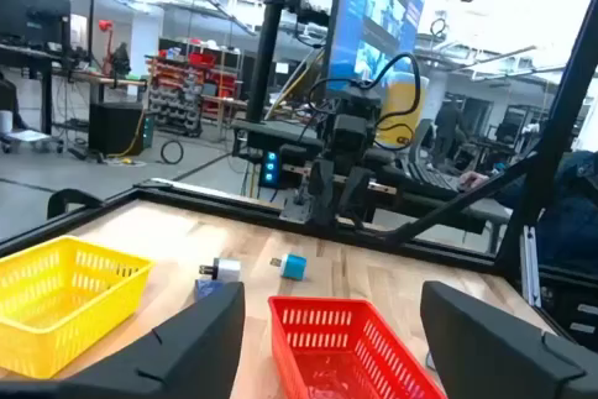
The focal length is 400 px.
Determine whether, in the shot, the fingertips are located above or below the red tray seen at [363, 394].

Above.

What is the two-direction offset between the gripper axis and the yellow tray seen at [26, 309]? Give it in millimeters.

Left by 275 mm; down by 151 mm.

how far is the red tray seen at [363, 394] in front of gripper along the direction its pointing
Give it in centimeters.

About 19.2 cm.

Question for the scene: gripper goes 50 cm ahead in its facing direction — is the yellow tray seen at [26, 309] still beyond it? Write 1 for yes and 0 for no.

0

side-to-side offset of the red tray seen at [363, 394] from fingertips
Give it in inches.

Right by 1.8 in.

